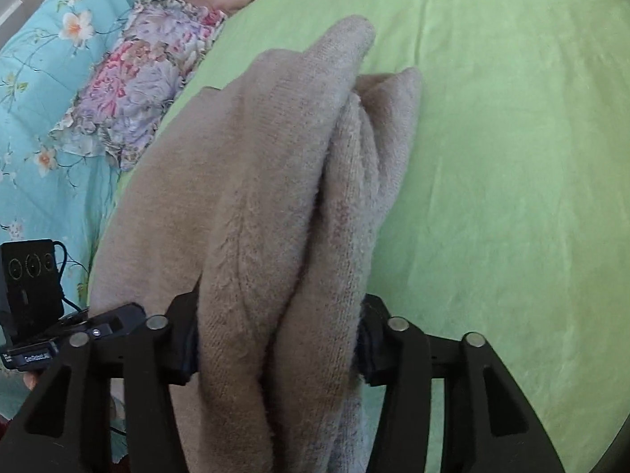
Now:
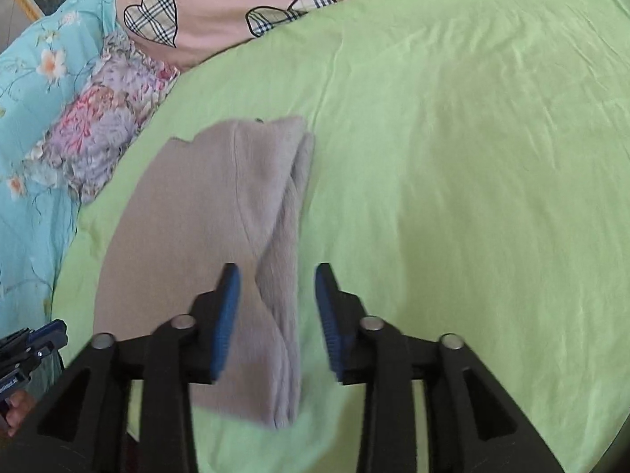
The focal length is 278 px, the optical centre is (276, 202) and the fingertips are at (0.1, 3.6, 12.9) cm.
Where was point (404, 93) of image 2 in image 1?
[535, 30]
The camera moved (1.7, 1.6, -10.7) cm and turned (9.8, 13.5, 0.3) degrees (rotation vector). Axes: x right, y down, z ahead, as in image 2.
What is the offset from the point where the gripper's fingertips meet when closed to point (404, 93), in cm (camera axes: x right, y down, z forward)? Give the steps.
In image 1: (535, 30)
Lens distortion: too large to triangulate
Depth ≈ 27.4 cm
Right of the camera ≈ 14.6 cm
Down from the camera ≈ -12.5 cm
Offset = (right, down, depth) − fingertips = (14.6, -12.5, 27.4) − (0.1, 3.6, 12.9) = (14.5, -16.1, 14.5) cm
If I closed now, would that point be between the fingertips? no
